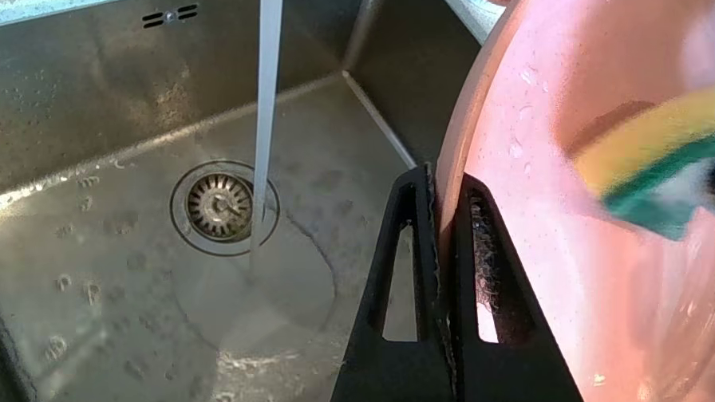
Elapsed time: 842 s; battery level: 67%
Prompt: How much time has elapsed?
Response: 842 s

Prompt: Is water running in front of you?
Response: Yes, it is.

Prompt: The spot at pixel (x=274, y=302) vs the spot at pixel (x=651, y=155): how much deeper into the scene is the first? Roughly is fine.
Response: 369 mm

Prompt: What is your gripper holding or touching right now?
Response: The rim of a pink bowl-like container

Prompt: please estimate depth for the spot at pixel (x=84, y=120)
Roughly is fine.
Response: 499 mm

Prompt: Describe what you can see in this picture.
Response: Black gripper fingers hold the rim of a pink container with a yellow, green and white item in it, beside a metal sink with a stream of water falling near the drain.

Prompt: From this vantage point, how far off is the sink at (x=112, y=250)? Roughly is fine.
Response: 510 mm

